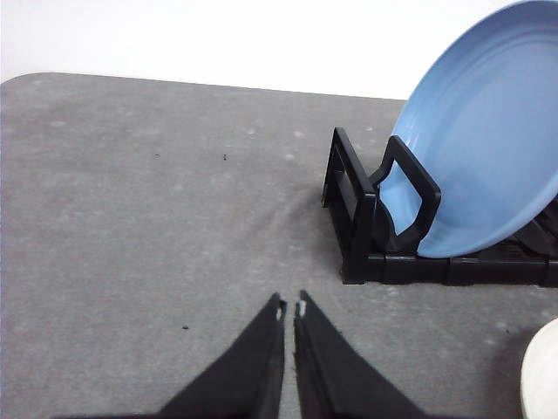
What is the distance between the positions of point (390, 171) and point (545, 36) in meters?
0.150

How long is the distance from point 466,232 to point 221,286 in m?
0.181

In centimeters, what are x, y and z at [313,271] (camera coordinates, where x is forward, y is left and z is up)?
(30.7, -1.8, -4.8)

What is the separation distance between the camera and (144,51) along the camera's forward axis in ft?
2.155

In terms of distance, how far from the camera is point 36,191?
0.362 m

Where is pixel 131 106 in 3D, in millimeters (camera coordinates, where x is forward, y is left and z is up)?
(563, 225, 144)

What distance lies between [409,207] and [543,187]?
12.8 centimetres

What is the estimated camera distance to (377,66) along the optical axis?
2.241 feet

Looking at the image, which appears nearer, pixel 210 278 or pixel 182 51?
pixel 210 278

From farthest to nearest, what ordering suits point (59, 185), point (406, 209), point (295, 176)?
point (295, 176), point (59, 185), point (406, 209)

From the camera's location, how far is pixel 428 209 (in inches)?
11.06

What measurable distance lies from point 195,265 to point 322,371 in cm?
23.2

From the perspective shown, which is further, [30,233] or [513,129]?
[30,233]

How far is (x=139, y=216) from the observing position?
0.344 m

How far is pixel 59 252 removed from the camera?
0.296 m

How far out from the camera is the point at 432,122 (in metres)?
0.373

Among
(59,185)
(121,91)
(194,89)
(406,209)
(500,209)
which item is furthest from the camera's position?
(194,89)

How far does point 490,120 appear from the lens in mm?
310

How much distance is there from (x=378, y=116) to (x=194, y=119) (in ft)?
0.939

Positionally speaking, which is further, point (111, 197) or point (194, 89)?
point (194, 89)

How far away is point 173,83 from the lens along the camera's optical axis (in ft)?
2.217

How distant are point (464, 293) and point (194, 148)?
1.069 ft

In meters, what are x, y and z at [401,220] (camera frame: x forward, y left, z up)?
(0.335, -0.094, -0.010)
